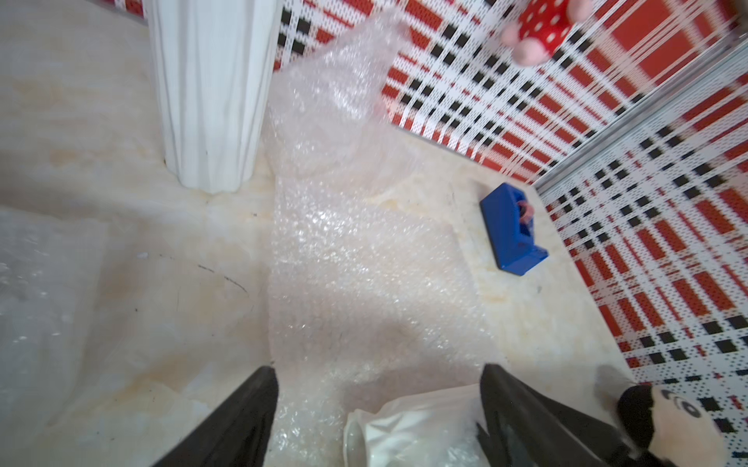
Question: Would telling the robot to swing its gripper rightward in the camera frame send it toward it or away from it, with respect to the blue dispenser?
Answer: toward it

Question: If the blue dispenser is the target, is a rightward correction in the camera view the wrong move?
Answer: no

